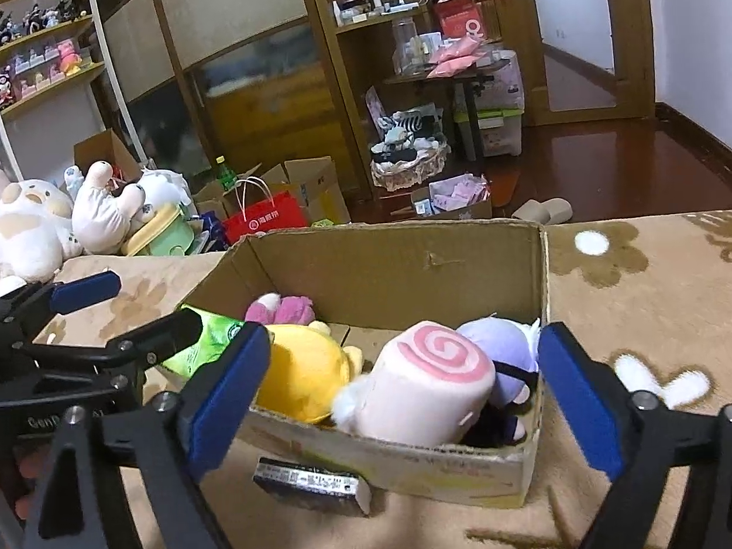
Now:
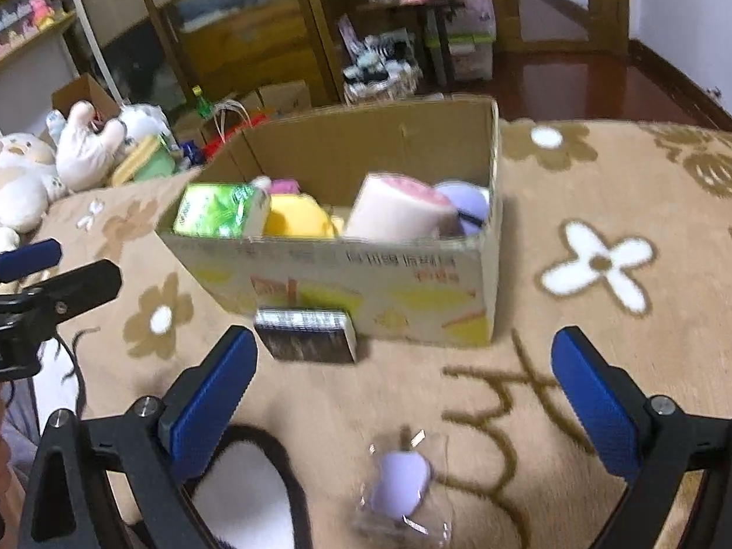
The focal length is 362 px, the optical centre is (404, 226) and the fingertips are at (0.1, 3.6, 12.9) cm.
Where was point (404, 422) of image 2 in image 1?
out of view
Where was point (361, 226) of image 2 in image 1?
[382, 404]
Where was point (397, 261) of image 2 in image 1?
[420, 460]
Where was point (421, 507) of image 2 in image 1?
out of view
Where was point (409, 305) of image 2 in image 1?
[433, 483]
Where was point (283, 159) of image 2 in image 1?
[295, 273]
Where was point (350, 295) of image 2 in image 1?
[365, 466]
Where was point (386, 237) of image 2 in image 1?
[410, 423]
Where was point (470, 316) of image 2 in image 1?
[503, 494]
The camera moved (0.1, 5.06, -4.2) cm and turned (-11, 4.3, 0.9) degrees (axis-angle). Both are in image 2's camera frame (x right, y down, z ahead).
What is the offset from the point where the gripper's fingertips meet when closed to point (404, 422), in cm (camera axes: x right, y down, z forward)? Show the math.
Match in image 1: out of view, so can't triangulate
Depth by eye ≈ 20.8 cm
Right of the camera ≈ 0.0 cm
Down from the camera ≈ 12.5 cm
Offset = (right, down, depth) - fingertips = (0.0, 12.5, 20.8) - (0.1, 3.6, 12.9) = (-0.1, 8.9, 7.9) cm
If I closed now, would that point be between the fingertips? no
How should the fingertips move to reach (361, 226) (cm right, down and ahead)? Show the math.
Match in image 1: (382, 404)
Lens distortion: too large to triangulate
Depth by eye ≈ 19.6 cm
Right of the camera = (x - centre x) · depth / focal length = (361 - 404) · 19.6 / 362 = -2.3 cm
Down from the camera = (y - centre y) · depth / focal length = (226 - 226) · 19.6 / 362 = 0.0 cm
Offset = (right, down, depth) - fingertips = (-2.3, 0.0, 19.6) - (0.1, 3.6, 12.9) = (-2.4, -3.6, 6.7) cm
If I closed now, would that point be between the fingertips? no
